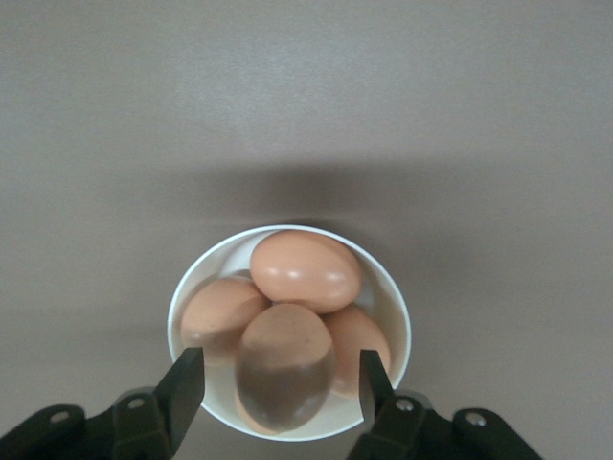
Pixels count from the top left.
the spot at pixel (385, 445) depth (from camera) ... 8.9 cm
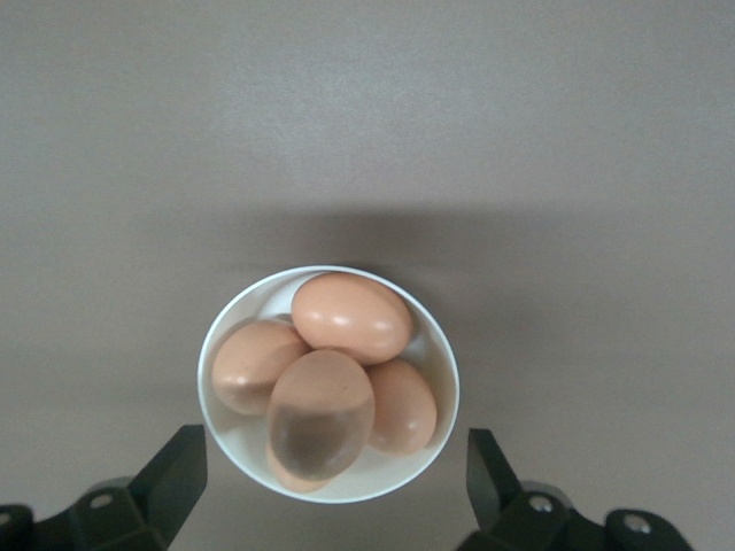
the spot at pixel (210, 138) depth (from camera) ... 22.0 cm
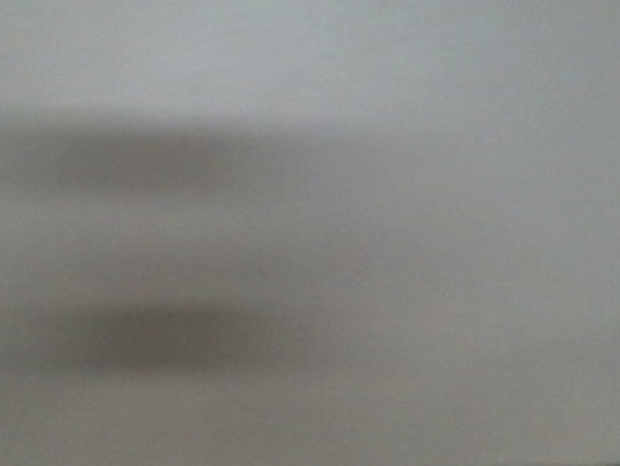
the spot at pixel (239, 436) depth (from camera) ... 34.5 cm
